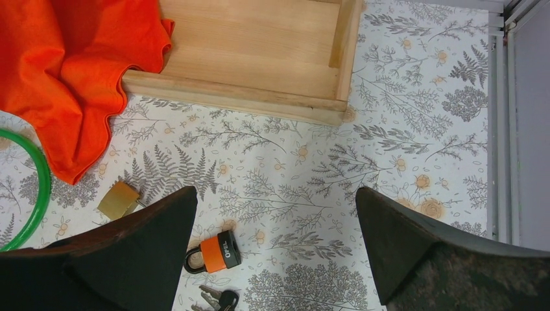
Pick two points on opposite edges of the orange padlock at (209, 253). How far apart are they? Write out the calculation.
Actual size ≈ 4.0 cm
Endpoints: (205, 240), (216, 271)
Size in pixels = √((216 − 205)² + (271 − 240)²) = 33 px
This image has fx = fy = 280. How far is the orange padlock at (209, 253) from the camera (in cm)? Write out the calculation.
Distance = focal length × actual size ÷ size in pixels = 280 × 4.0 ÷ 33 = 33.9 cm
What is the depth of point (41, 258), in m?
0.053
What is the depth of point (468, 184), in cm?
38.1
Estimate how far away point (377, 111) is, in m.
0.417
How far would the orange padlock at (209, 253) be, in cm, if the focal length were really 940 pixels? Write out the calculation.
Distance = focal length × actual size ÷ size in pixels = 940 × 4.0 ÷ 33 = 113.9 cm
